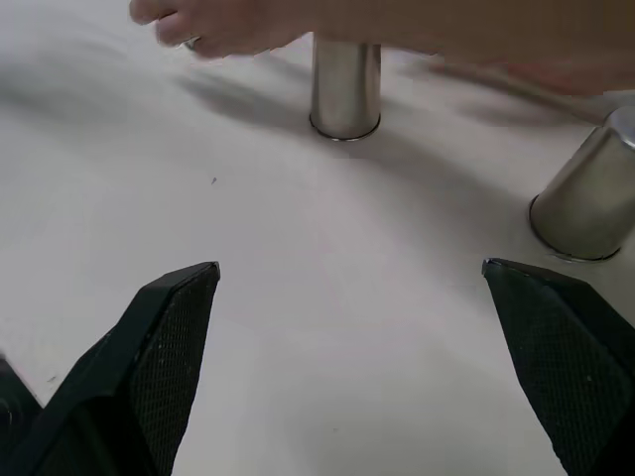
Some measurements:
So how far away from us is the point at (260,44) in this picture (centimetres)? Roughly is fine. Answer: That's 28 centimetres.
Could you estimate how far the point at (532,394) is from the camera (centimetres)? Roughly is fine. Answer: The point at (532,394) sits about 8 centimetres away.
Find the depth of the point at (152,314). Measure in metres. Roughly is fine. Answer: 0.07 metres.
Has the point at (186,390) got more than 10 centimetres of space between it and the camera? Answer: no
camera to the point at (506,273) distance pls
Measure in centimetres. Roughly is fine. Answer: Roughly 9 centimetres from the viewpoint.
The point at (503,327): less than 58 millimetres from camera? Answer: no
